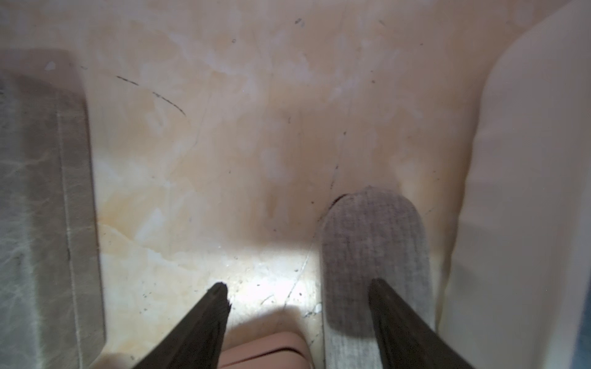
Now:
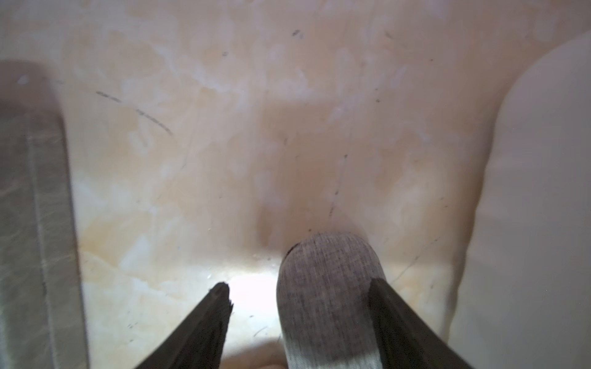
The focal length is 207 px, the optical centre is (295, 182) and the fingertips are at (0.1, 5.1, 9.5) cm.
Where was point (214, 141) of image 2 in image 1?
[223, 120]
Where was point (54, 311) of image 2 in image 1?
[77, 276]
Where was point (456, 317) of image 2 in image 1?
[450, 282]
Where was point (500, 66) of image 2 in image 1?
[484, 49]
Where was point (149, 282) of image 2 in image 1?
[163, 253]
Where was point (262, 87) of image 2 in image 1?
[267, 70]
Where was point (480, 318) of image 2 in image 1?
[473, 276]
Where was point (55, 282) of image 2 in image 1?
[78, 249]
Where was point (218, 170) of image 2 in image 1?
[227, 147]
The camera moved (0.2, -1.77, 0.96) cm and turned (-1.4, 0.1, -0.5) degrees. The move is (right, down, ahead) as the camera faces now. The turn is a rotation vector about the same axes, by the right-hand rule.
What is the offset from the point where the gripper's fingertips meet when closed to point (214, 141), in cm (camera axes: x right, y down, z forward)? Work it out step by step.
Match in image 1: (223, 120)
Lens distortion: small
Without the rotation = (223, 120) rotated by (1.4, -0.1, 0.5) degrees = (223, 114)
Shift in y = 114 − 141 = -27 px
Pixels from centre = 114 − 182 = -68 px
Depth = (focal length × move down − pixels from centre × move ahead) / shift = (207 × (-1.77) − (-68) × 0.96) / (-27) = (-366.39 − (-65.28)) / (-27) = -301.11 / (-27) = 11.2 cm
Right of the camera ≈ -4.4 cm
Down from the camera ≈ -2.0 cm
Offset = (right, down, depth) − fingertips = (-4.4, -2.0, 11.2) − (0.1, 5.1, 9.5) = (-4.5, -7.1, 1.7) cm
Between the fingers? no
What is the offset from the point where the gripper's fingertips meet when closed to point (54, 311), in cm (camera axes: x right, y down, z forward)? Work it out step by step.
Match in image 1: (77, 276)
Lens distortion: small
Without the rotation = (77, 276) rotated by (1.4, -0.1, 0.5) degrees = (78, 268)
Shift in y = 268 − 311 = -43 px
Pixels from centre = 268 − 182 = 86 px
Depth = (focal length × move down − pixels from centre × move ahead) / shift = (207 × (-1.77) − 86 × 0.96) / (-43) = (-366.39 − 82.56) / (-43) = -448.95 / (-43) = 10.4 cm
Right of the camera ≈ -12.1 cm
Down from the camera ≈ 6.0 cm
Offset = (right, down, depth) − fingertips = (-12.1, 6.0, 10.4) − (0.1, 5.1, 9.5) = (-12.2, 0.9, 0.9) cm
Between the fingers? no
